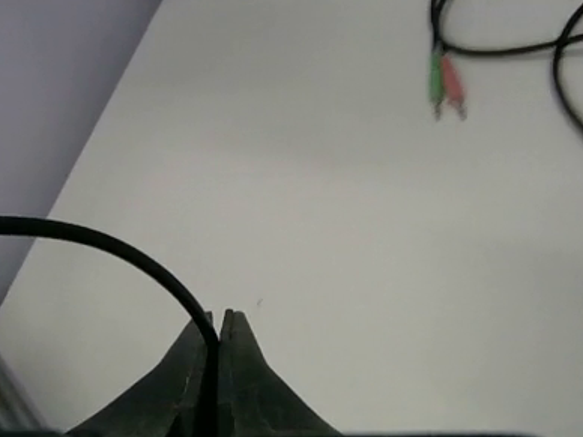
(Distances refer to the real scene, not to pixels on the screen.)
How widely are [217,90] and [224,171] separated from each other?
109 millimetres

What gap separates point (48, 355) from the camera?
0.571 metres

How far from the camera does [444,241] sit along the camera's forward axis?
33.4 centimetres

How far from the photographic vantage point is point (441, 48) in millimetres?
396

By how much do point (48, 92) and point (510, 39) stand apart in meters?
0.600

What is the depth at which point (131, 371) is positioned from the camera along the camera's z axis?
46.9cm

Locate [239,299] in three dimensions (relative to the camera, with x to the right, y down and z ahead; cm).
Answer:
(-3.7, 5.8, 42.3)

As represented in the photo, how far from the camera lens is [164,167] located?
577mm

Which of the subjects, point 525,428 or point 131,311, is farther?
point 131,311

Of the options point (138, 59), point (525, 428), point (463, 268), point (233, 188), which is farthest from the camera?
point (138, 59)

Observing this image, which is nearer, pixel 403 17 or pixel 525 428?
pixel 525 428

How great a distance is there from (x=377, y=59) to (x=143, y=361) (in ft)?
0.958

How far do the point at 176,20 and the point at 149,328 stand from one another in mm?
403

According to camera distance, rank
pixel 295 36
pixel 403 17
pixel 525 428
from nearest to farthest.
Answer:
1. pixel 525 428
2. pixel 403 17
3. pixel 295 36

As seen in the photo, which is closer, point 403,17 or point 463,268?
point 463,268

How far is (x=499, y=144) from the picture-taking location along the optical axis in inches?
13.32

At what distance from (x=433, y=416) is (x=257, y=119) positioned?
0.972 ft

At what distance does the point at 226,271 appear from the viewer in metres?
0.445

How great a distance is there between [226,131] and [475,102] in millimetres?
236

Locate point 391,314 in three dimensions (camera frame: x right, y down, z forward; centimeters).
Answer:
(5.5, 5.4, 33.4)

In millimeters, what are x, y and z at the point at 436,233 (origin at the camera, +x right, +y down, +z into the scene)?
(80, 9, 339)

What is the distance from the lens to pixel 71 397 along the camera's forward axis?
0.510 m

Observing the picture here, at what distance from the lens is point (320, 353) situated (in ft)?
1.161
